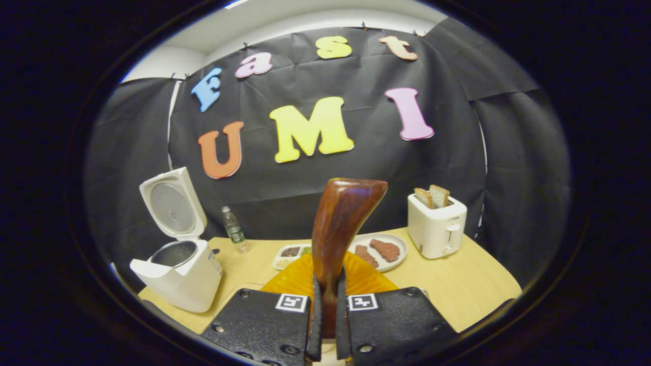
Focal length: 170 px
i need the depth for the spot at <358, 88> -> 0.620 metres.
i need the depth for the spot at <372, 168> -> 0.663 metres.
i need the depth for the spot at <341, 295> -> 0.073 metres.
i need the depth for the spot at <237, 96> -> 0.644 metres.
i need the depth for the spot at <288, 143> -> 0.688 metres.
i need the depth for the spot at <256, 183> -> 0.713 metres.
